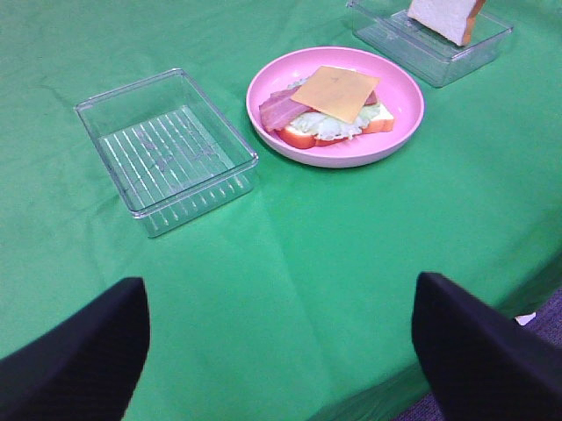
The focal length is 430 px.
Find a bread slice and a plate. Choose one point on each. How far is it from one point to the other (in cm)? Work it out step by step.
Bread slice: at (450, 17), depth ~ 62.8 cm
Plate: at (399, 92), depth ~ 54.6 cm
Difference in the image plane ~ 15.7 cm
Depth difference = 62.8 - 54.6 = 8.2 cm
Total distance = sqrt(difference in the image plane**2 + depth difference**2) = sqrt(15.7**2 + 8.2**2) = 17.7 cm
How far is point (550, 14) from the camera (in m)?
0.697
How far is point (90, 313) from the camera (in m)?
0.095
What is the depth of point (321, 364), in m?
0.349
